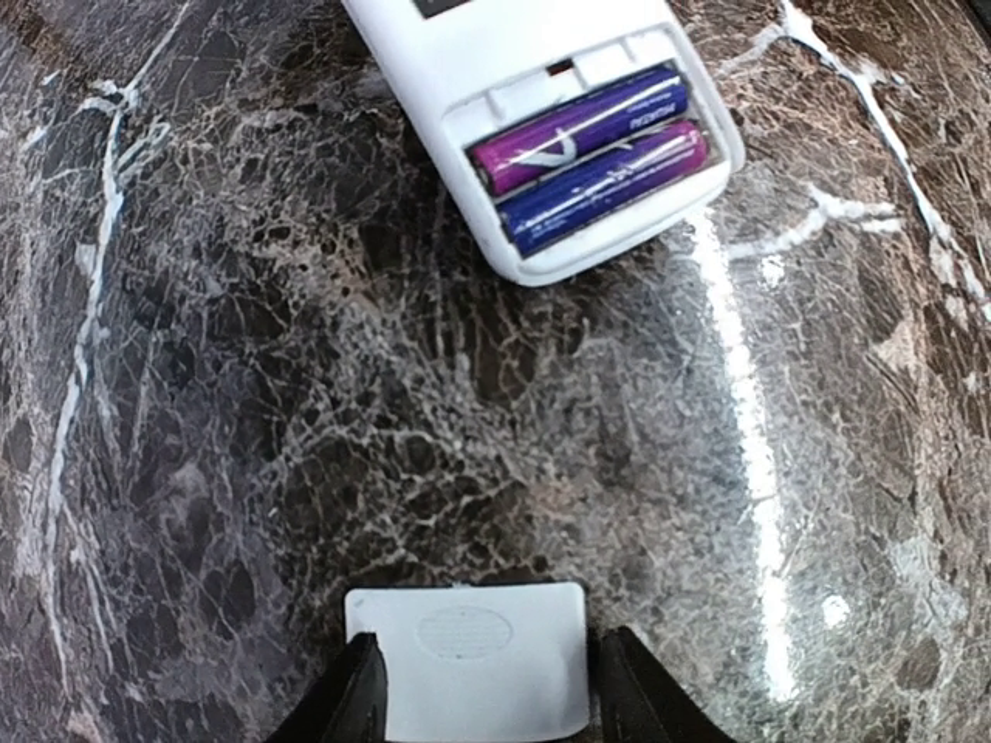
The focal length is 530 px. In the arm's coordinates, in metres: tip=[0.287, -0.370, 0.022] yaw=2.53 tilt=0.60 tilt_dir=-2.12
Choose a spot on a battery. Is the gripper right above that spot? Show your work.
Battery: pixel (652, 96)
Spot straight below the gripper: (496, 649)
Error right in the picture ≈ 0.031 m
Error up in the picture ≈ 0.101 m
Picture right, in the arm's axes = (cos(yaw), sin(yaw)) = (cos(2.53), sin(2.53)) = (-0.819, 0.574)
Picture up, in the arm's axes = (-sin(yaw), cos(yaw)) = (-0.574, -0.819)
Move = error right × picture right + error up × picture up = 0.031 × (-0.819, 0.574) + 0.101 × (-0.574, -0.819) = (-0.083, -0.065) m
Goal = tip + move = (0.287, -0.370) + (-0.083, -0.065) = (0.204, -0.435) m
Length of the move = √((-0.083)² + (-0.065)²) = 0.105 m
Lined up (within 0.02 m)? 0.105 ≥ 0.02, so no
